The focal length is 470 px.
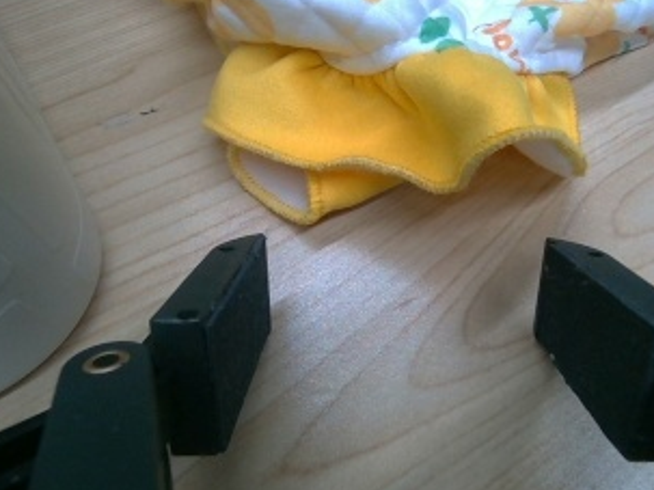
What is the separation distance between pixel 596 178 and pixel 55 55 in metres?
0.172

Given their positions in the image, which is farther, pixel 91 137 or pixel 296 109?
pixel 91 137

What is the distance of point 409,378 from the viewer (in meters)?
0.100

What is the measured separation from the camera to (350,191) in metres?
0.114

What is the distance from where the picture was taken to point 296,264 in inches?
4.53

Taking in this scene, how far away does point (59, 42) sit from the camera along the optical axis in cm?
16.2

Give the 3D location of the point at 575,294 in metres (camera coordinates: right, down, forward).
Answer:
(0.042, 0.008, 0.077)

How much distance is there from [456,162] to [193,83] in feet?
0.308

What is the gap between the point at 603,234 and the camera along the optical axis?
11.5 centimetres

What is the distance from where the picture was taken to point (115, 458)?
0.050 m

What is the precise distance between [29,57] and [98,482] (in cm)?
15.9

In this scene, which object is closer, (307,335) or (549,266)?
(549,266)

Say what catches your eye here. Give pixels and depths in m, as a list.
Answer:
- folded garment (409, 115): 0.111 m

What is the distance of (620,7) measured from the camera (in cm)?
12.1

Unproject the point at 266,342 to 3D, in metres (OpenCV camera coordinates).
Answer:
(-0.013, 0.022, 0.106)

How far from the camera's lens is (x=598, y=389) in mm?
72

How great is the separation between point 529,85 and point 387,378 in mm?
85

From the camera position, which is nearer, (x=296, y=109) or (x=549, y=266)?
(x=549, y=266)
